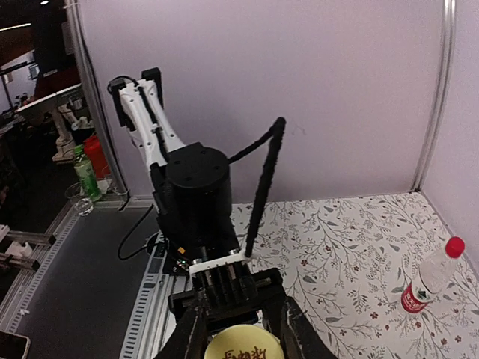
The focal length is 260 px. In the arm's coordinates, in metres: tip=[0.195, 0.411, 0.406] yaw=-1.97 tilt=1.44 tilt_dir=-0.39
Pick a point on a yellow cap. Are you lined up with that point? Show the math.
Yellow cap: pixel (243, 346)
Going straight down, the gripper lands: below the image
Offset right in the image: about 0.000 m
Offset up in the image: about -0.018 m, after correcting for the viewing angle (in raw pixels, the point is above the landing spot)
Image right, in the arm's axes = (cos(yaw), sin(yaw)) = (cos(-1.97), sin(-1.97)) = (-0.389, -0.921)
Image up, in the arm's axes = (-sin(yaw), cos(yaw)) = (0.921, -0.389)
Move = offset right * image right + offset up * image up = 0.000 * (-0.389, -0.921) + (-0.018) * (0.921, -0.389) = (-0.017, 0.007) m
New position = tip + move = (0.195, 0.411) + (-0.017, 0.007) = (0.178, 0.418) m
Length of the move = sqrt((-0.017)^2 + 0.007^2) = 0.018 m
Lined up (within 0.02 m)? 0.018 < 0.02, so yes
